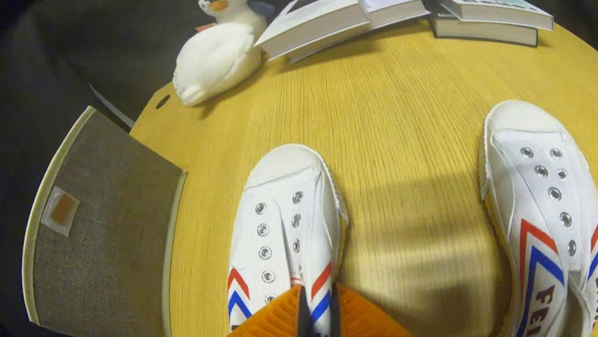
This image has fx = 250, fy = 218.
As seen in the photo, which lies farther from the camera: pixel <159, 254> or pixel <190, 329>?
Pixel <159, 254>
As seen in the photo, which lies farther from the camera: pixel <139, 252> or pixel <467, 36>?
Pixel <467, 36>
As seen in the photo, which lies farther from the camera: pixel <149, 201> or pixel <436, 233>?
Pixel <149, 201>
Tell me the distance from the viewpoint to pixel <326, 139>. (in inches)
About 9.6 inches
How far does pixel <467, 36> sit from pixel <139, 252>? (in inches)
About 20.4 inches
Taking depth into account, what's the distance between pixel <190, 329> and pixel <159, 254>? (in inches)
About 4.0 inches
